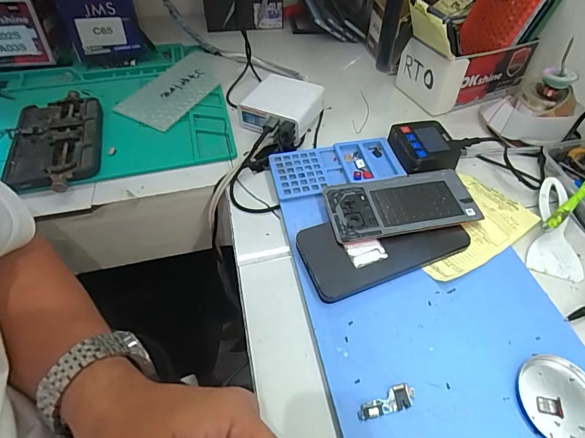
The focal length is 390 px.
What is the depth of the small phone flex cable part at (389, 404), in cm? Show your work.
Opposite edges: (357, 412), (413, 395)
Real span ≈ 4.3 cm
Span in the image = √((413 − 357)² + (412 − 395)²) = 59 px
Depth = focal length × real span / span in the image = 390 × 4.3 / 59 = 28.4 cm
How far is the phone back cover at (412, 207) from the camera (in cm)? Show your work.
Opposite edges: (328, 217), (470, 194)
Real span ≈ 15.4 cm
Span in the image = √((470 − 328)² + (217 − 194)²) = 144 px
Depth = focal length × real span / span in the image = 390 × 15.4 / 144 = 41.7 cm
